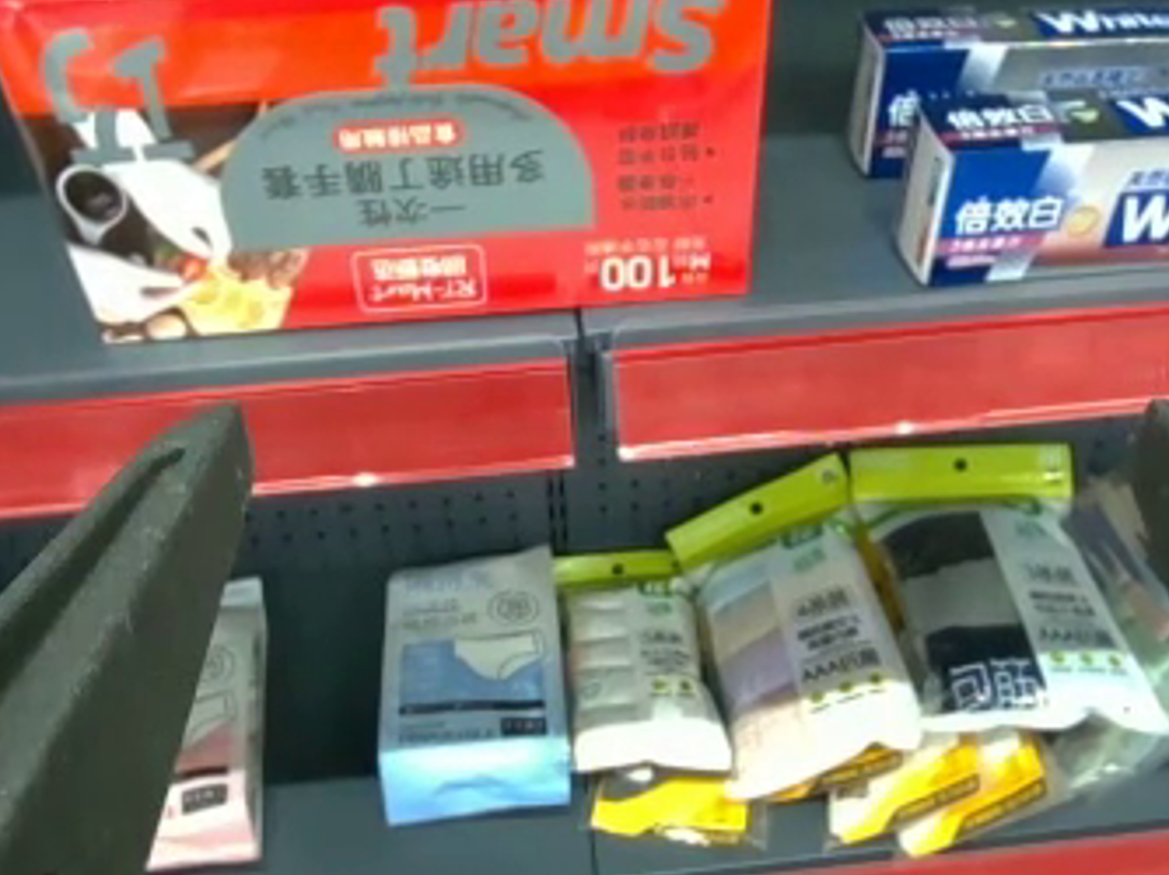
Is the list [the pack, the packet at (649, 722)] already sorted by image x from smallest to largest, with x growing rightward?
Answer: Yes.
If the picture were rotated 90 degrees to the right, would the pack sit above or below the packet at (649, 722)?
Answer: Above.
